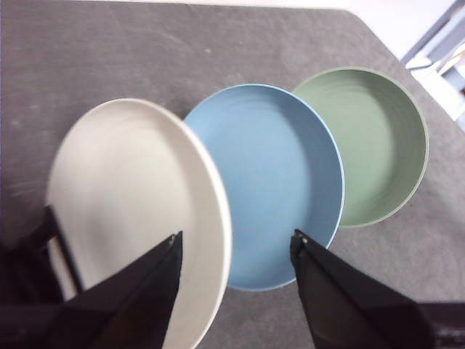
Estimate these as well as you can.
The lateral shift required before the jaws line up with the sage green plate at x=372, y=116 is 16 cm to the right.
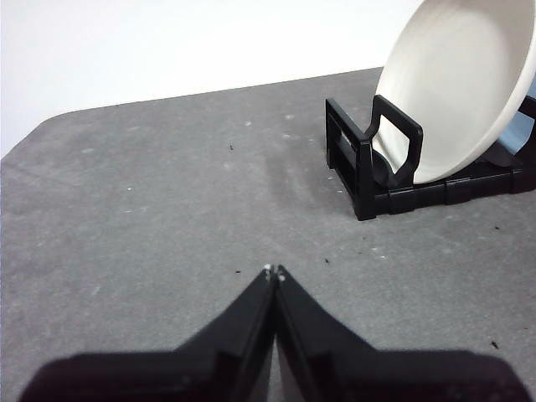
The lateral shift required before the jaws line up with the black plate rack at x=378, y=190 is 10 cm to the right.
